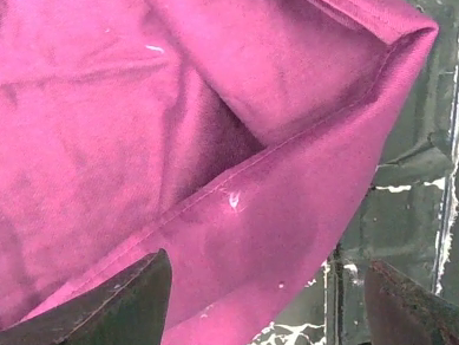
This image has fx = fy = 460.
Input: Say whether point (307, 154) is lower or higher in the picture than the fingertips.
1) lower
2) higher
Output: 2
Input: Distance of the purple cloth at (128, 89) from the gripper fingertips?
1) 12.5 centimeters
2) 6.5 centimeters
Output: 1
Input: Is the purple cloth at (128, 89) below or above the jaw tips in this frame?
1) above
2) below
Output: 1
